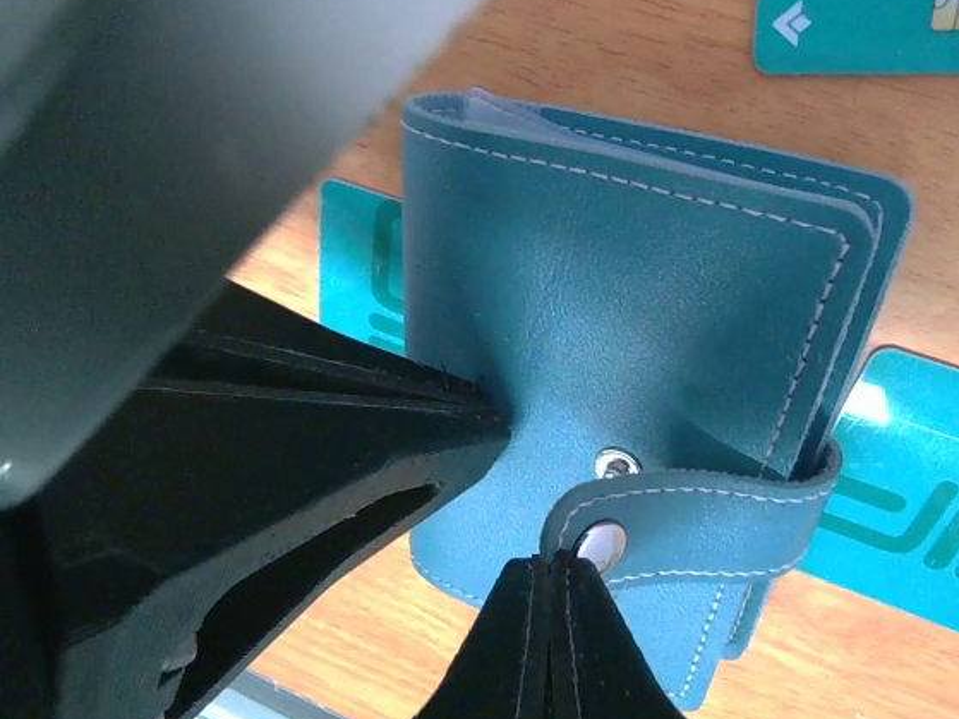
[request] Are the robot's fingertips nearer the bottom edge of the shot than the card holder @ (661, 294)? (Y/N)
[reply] Y.
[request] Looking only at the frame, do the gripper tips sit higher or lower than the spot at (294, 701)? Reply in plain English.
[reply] The gripper tips are higher in the frame.
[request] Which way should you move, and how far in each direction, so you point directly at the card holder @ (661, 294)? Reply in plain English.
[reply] Adjust 1.6 cm right and 3.7 cm up.
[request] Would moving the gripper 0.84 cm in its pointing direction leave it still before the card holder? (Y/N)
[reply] Y
